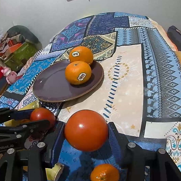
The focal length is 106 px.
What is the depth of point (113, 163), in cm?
12.6
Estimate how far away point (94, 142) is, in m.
0.097
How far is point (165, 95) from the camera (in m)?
0.143
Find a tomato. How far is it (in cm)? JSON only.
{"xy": [86, 130], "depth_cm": 9.7}
